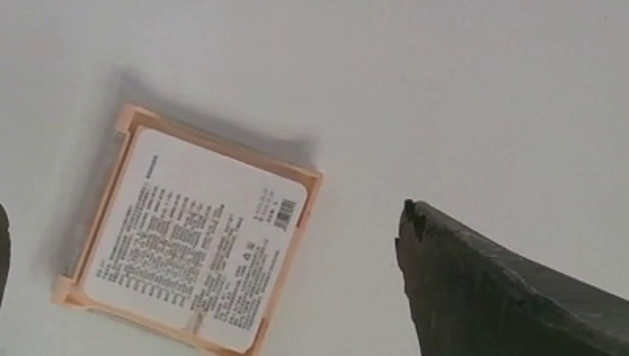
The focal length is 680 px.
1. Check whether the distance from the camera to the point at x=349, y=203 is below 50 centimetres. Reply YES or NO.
YES.
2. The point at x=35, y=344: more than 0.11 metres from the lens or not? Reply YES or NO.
YES.
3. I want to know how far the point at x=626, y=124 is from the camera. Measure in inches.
Its depth is about 10.0 inches.
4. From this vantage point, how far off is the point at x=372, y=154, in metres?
It's 0.235 metres away.
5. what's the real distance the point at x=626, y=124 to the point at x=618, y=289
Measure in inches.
Straight line: 2.3 inches.
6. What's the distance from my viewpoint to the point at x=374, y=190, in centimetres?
It's roughly 23.6 centimetres from the lens.
